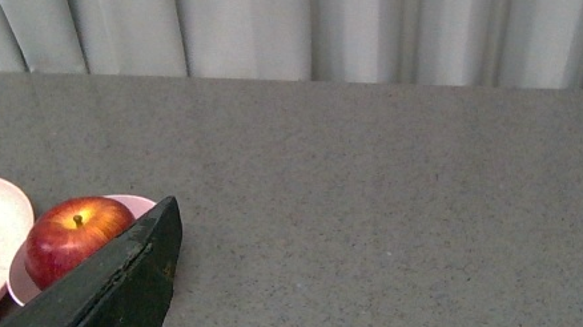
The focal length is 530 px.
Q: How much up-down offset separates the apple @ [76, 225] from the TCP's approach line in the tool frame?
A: Moving 8.1 inches down aligns it.
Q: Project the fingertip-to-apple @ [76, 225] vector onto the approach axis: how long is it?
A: The apple @ [76, 225]: 8.1 inches.
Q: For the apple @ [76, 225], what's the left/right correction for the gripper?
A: About 8.0 inches left.
